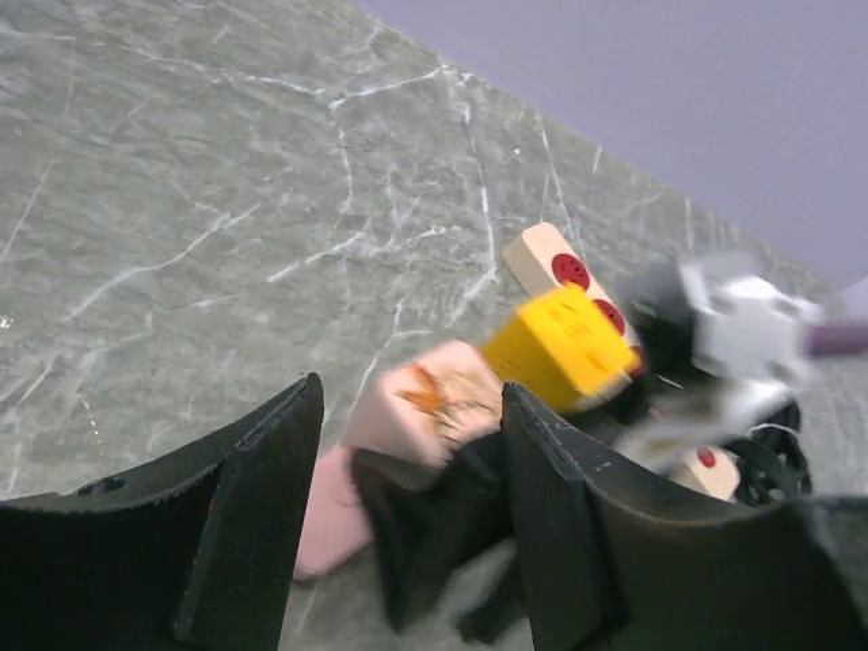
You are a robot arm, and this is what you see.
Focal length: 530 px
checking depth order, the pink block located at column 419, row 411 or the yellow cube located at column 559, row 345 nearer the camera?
The pink block sits closer.
